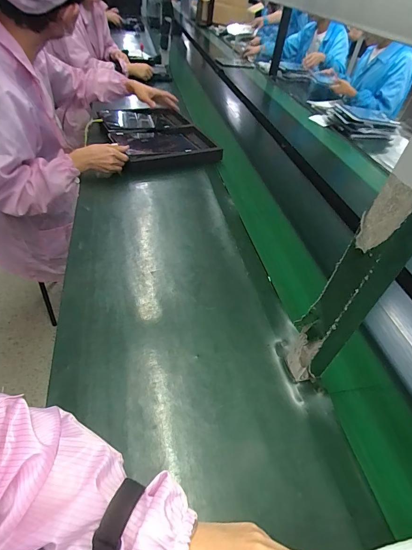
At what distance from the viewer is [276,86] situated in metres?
2.12

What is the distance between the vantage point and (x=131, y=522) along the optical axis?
29.9 centimetres

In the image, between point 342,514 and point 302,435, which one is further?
point 302,435

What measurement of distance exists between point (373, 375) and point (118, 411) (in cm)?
39.4

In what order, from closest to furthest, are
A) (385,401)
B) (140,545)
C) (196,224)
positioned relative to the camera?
1. (140,545)
2. (385,401)
3. (196,224)

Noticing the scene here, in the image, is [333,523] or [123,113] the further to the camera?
[123,113]

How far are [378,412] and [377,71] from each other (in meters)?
1.92

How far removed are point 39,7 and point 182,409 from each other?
87.8 cm

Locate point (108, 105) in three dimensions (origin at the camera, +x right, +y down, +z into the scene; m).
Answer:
(-0.341, -0.594, 1.110)

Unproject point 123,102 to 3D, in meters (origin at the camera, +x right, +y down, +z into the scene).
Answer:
(-0.296, -0.615, 1.131)

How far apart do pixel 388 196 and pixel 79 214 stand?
2.150ft

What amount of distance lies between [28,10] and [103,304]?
2.247ft

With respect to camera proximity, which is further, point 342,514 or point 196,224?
point 196,224

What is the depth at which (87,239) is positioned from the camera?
0.67 metres

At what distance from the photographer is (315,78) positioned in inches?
77.95

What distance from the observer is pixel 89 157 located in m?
0.83

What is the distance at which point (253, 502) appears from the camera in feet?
1.18

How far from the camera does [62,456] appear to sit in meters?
0.33

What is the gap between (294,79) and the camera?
2.04 meters

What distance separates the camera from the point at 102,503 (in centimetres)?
30.4

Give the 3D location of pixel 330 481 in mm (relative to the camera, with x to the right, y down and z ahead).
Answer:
(155, 256, 386)

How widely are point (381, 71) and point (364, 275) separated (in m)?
1.91

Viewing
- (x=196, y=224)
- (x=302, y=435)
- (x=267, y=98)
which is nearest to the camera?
(x=302, y=435)
